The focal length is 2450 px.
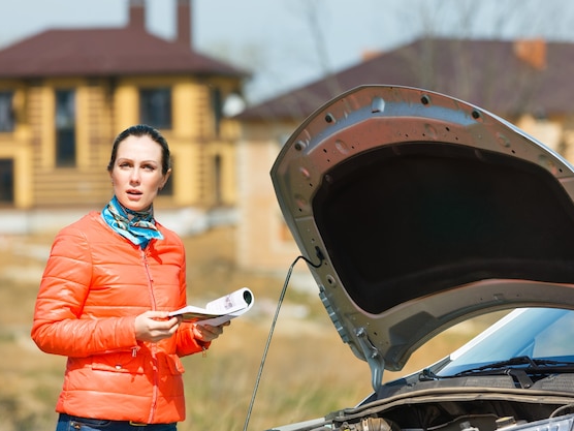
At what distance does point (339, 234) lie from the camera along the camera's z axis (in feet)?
31.6

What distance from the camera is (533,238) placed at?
335 inches

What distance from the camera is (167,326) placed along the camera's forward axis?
831cm

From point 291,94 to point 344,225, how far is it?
6213 cm

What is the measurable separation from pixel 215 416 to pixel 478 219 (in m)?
8.55

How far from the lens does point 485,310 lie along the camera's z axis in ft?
30.4

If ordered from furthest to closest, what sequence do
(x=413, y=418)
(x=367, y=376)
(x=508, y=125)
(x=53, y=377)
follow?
1. (x=53, y=377)
2. (x=367, y=376)
3. (x=413, y=418)
4. (x=508, y=125)

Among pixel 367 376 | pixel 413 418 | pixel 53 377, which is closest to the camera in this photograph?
pixel 413 418

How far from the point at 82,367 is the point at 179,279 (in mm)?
689

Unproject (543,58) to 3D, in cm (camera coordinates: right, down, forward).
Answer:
(668, -409, 6389)

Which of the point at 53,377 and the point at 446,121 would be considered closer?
the point at 446,121

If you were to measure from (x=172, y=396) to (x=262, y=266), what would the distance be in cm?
6463

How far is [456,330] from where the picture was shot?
42.2m

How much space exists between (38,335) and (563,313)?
2441 mm

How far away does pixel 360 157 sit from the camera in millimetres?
9030

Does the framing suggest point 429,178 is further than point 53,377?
No

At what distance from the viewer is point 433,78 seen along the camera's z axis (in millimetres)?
58490

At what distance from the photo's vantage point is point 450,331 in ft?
133

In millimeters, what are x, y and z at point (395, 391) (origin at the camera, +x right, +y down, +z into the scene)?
(417, 672, 9397)

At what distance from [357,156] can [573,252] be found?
3.71ft

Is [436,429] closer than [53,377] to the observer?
Yes

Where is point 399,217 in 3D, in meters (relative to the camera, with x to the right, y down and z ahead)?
(0.43, 0.01, 9.34)

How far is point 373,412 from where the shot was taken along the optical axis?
9046 millimetres
